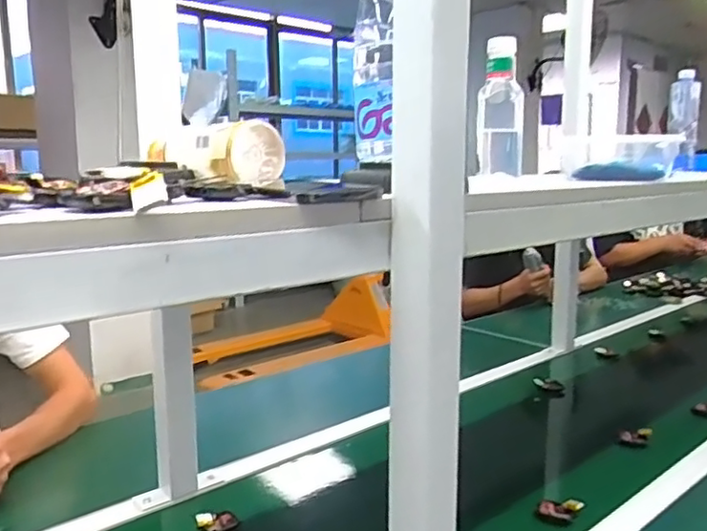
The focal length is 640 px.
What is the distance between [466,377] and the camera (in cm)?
165.2

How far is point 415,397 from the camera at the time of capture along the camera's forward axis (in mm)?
489

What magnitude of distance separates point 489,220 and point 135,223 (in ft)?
4.993

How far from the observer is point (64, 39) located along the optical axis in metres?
2.430

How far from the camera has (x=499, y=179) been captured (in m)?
0.892

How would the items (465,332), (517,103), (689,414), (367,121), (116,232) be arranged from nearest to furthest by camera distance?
(116,232)
(367,121)
(517,103)
(689,414)
(465,332)

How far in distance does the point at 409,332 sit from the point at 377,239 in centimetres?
7.5

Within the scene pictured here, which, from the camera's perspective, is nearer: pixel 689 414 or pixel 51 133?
pixel 689 414

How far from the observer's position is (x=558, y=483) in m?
1.447

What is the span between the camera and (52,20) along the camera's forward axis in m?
2.421

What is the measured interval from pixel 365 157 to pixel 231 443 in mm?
1711

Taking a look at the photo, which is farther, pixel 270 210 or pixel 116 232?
pixel 270 210

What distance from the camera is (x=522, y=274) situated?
1728 mm

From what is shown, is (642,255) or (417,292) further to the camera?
(642,255)

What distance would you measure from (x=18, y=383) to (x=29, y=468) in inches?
8.57

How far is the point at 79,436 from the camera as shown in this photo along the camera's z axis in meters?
1.047

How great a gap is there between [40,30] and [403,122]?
2.486m

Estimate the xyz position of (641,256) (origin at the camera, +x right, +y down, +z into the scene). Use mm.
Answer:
(1012, -32, 2246)

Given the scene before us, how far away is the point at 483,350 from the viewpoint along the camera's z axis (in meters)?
1.563

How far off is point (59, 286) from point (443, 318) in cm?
26.5

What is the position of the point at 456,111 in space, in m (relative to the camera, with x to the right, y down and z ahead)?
(0.074, -0.111, 0.460)

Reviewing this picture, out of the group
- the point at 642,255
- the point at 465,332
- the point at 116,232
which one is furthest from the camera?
the point at 642,255

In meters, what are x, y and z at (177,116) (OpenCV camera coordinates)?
(-0.211, -0.179, 0.765)
